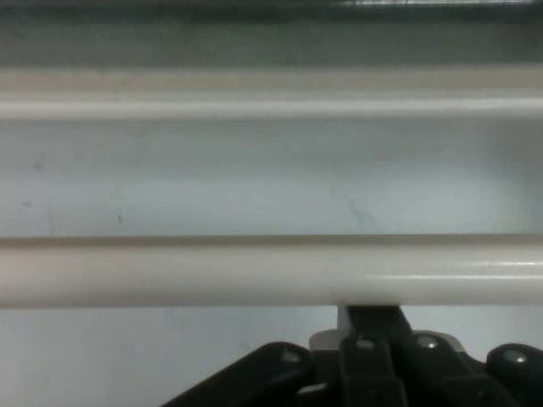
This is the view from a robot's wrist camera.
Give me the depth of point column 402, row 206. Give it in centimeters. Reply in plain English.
Point column 402, row 206 has a depth from the camera of 33.0 cm.

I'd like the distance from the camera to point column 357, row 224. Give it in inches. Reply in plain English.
Point column 357, row 224 sits 12.9 in from the camera.

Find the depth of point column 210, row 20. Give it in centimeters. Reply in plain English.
Point column 210, row 20 has a depth from the camera of 36.4 cm.

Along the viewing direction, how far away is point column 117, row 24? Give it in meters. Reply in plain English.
The camera sees point column 117, row 24 at a depth of 0.361 m.

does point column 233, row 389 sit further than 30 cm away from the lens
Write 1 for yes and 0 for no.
0

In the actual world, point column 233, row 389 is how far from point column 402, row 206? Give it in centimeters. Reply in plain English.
Taking depth into account, point column 233, row 389 and point column 402, row 206 are 22.4 cm apart.

